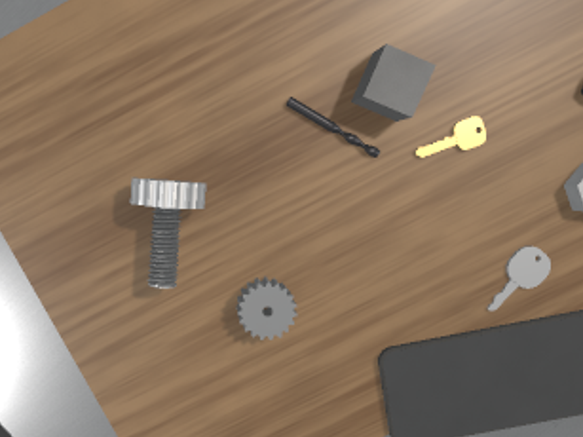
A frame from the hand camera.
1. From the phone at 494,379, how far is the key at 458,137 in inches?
6.7
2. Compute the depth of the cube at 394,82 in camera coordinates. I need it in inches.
16.6
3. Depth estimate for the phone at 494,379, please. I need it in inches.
18.6
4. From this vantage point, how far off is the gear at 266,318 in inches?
17.0
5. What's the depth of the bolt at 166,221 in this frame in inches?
16.2
